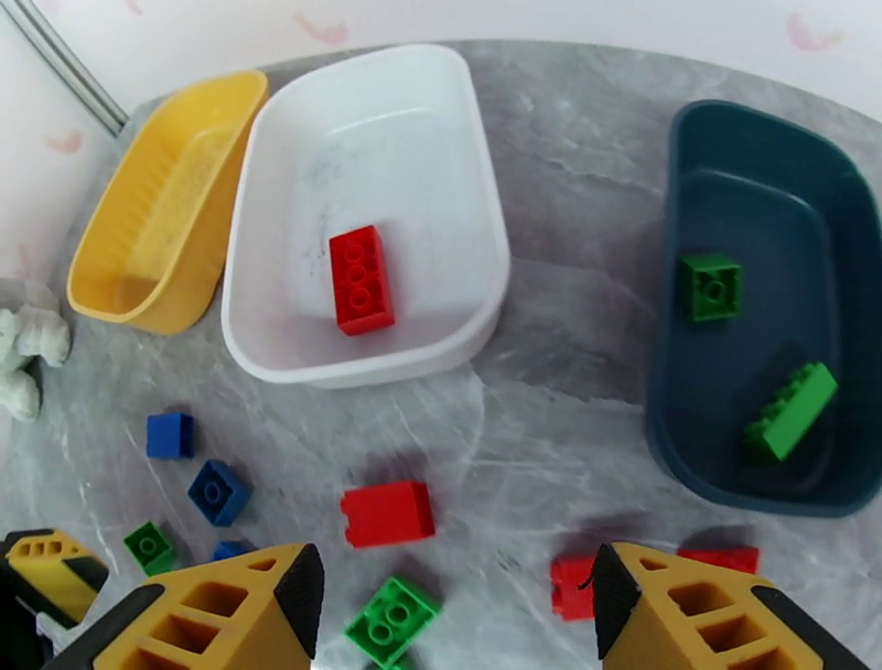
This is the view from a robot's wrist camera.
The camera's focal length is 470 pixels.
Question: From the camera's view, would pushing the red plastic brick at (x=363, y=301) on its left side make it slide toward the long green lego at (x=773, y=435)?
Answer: Yes.

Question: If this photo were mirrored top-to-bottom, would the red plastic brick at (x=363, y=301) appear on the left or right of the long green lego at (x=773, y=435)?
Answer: Left.

